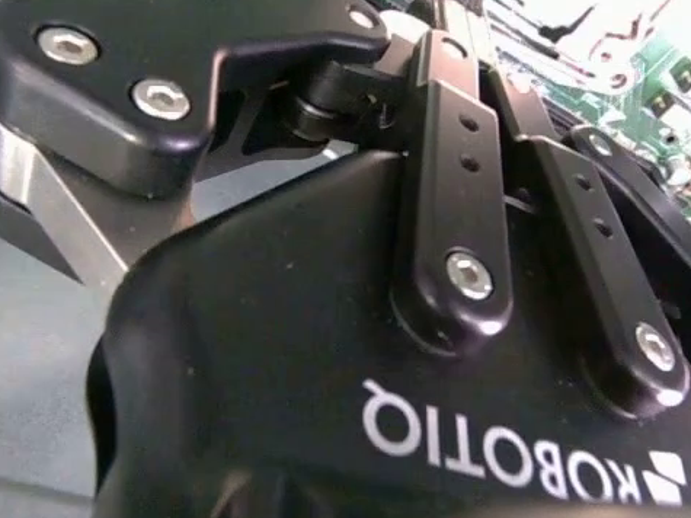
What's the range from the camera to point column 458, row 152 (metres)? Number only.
0.082

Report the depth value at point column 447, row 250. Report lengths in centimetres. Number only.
6.6

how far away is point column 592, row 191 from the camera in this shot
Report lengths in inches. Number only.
3.5

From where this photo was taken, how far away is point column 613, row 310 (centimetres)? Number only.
6.9

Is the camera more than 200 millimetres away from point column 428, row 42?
No.

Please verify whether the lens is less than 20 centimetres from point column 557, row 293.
Yes.

